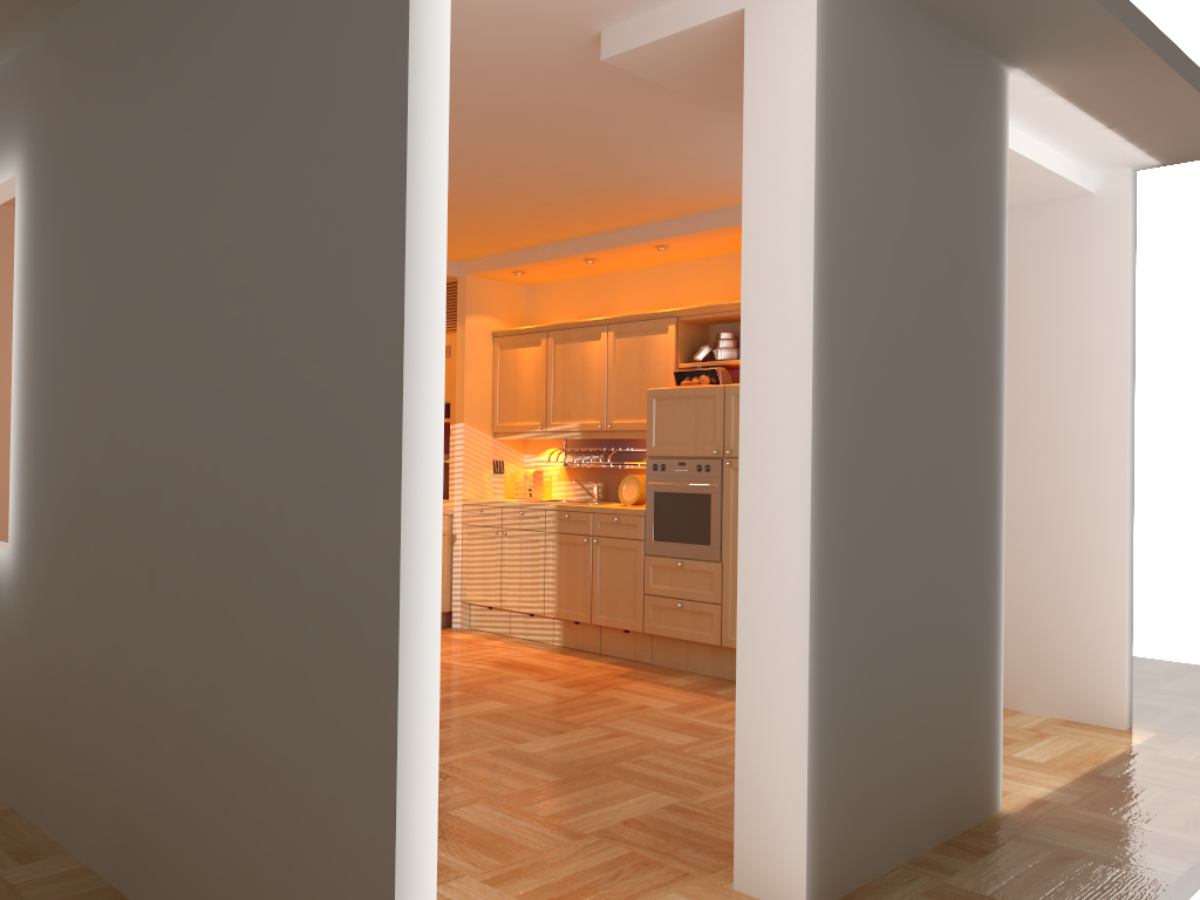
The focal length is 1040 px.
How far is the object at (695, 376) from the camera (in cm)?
634.3
